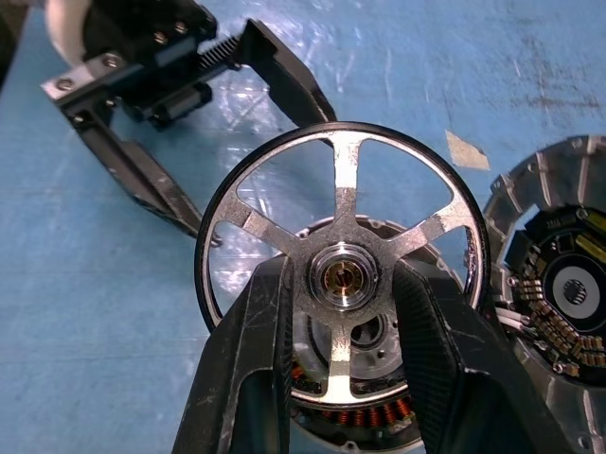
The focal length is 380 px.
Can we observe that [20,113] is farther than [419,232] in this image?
Yes

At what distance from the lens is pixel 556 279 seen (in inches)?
4.76

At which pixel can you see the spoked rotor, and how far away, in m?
(343, 273), 0.098 m

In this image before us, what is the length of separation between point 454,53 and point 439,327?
0.260 metres

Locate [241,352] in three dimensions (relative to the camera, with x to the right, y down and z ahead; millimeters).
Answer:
(-9, 21, 63)

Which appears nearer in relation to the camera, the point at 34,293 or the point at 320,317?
the point at 320,317

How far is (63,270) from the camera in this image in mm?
168

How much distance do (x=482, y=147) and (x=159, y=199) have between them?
19.5cm

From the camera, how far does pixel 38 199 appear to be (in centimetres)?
18.1

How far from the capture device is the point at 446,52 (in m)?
0.265

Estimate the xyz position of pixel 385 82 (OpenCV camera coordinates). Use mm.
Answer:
(58, -97, 247)

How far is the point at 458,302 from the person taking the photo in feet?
0.237

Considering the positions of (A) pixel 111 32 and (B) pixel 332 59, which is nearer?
(A) pixel 111 32

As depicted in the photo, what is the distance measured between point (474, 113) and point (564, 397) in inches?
7.41

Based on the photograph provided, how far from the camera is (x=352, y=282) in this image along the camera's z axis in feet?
0.322

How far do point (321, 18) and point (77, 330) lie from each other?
248mm

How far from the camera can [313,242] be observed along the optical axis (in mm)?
99

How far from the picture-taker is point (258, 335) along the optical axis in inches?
2.59
